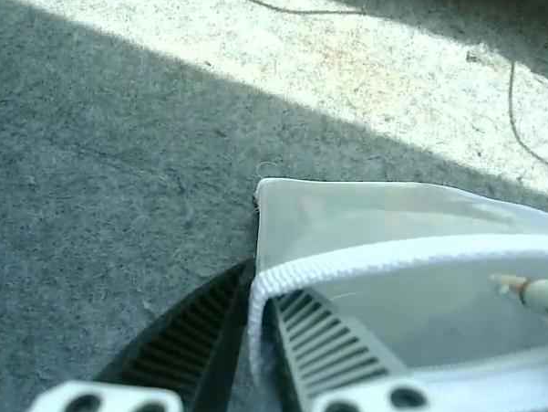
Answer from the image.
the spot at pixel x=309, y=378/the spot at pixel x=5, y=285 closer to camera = spot at pixel x=309, y=378
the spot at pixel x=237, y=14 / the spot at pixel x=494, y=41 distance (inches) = 8
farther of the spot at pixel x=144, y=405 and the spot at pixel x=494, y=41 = spot at pixel x=494, y=41
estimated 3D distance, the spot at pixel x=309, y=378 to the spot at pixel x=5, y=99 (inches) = 12
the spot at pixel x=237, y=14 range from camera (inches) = 13
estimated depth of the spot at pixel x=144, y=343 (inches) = 4
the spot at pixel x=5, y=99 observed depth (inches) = 12
